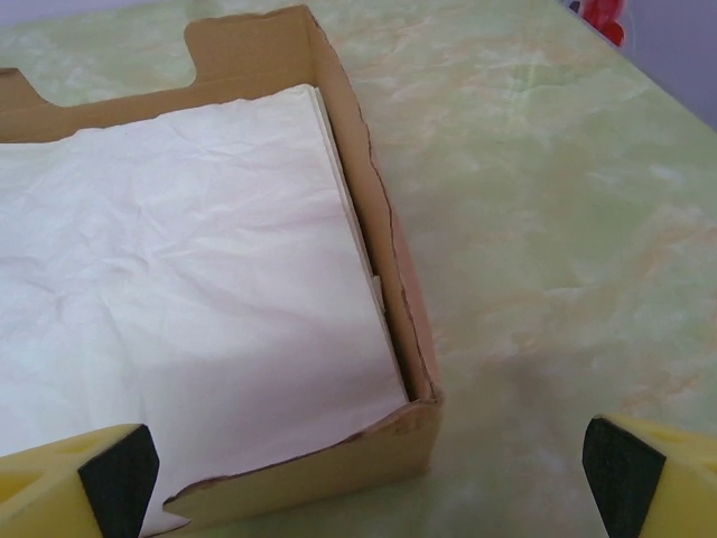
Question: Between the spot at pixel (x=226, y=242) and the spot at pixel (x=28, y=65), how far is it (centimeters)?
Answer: 27.1 cm

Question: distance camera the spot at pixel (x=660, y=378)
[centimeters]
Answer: 14.9 cm

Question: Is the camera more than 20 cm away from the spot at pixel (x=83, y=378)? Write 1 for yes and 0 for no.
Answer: 0

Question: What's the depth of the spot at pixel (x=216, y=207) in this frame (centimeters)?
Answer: 17.9 cm

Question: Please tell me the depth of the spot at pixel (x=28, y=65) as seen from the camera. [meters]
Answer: 0.309 m

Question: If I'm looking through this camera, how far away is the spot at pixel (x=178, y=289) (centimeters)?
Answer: 15.5 cm

